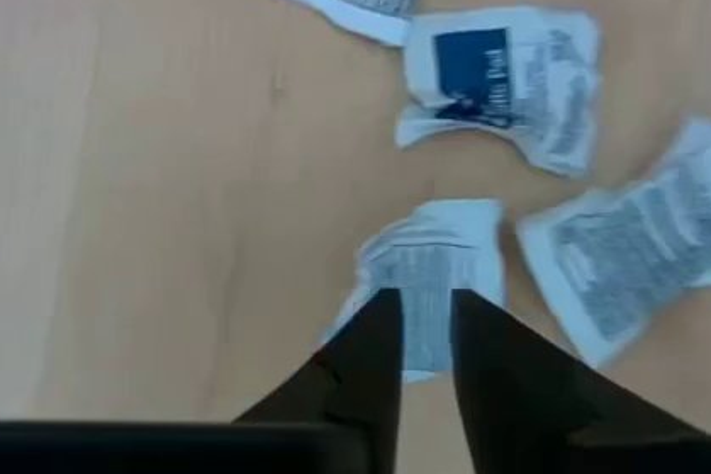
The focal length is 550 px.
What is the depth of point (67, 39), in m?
0.14
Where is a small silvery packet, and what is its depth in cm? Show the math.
Position in the image: (501, 62)
Edge pixels: (406, 76), (595, 96)
Apparent size = √((595 − 406)² + (96 − 76)²) = 190 px
Actual size ≈ 4.6 cm
Distance from the camera = focal length × actual size ÷ apparent size = 550 × 4.6 ÷ 190 = 13.3 cm
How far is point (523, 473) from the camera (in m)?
0.06
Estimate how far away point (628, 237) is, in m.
0.13
